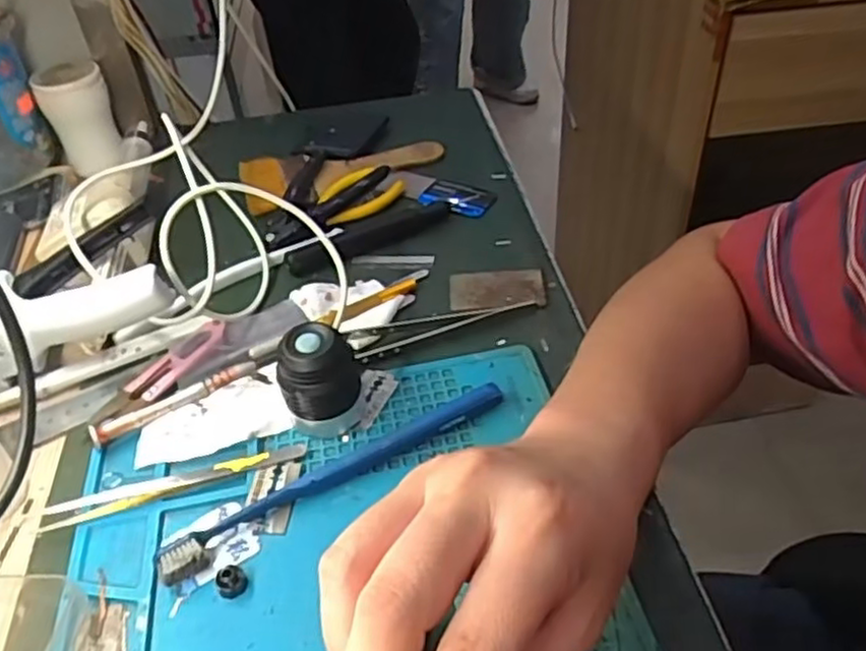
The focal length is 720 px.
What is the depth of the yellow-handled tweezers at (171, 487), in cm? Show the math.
Edges: (38, 529), (306, 451)
Actual size across the line of sight ≈ 13.9 cm
Apparent size = √((306 - 38)² + (529 - 451)²) = 279 px
Distance = focal length · actual size / apparent size = 720 · 13.9 / 279 = 35.9 cm
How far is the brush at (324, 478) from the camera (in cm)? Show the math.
Edges: (156, 571), (503, 397)
Actual size across the line of sight ≈ 19.2 cm
Apparent size = √((503 - 156)² + (571 - 397)²) = 388 px
Distance = focal length · actual size / apparent size = 720 · 19.2 / 388 = 35.6 cm
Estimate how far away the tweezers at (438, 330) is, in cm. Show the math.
Edges: (355, 358), (532, 300)
Actual size across the line of sight ≈ 11.3 cm
Apparent size = √((532 - 355)² + (358 - 300)²) = 186 px
Distance = focal length · actual size / apparent size = 720 · 11.3 / 186 = 43.7 cm
